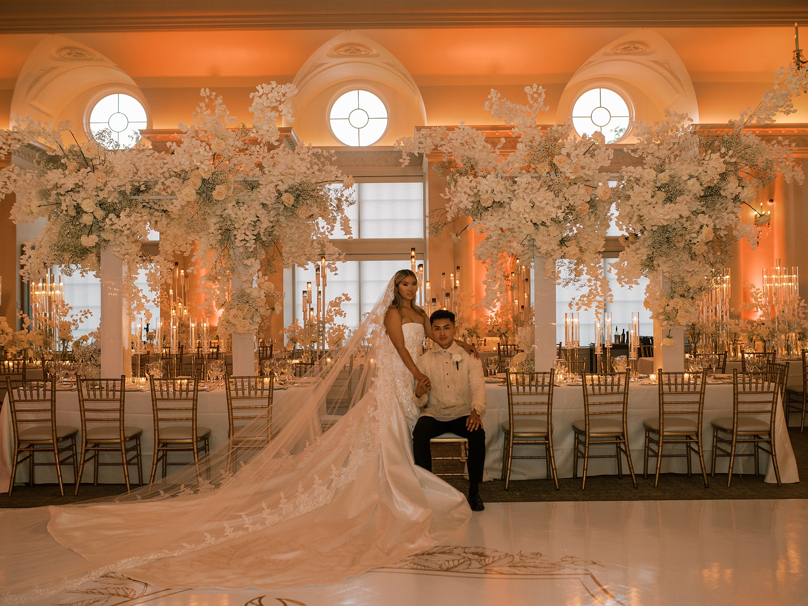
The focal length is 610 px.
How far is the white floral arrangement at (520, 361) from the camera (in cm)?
666.8
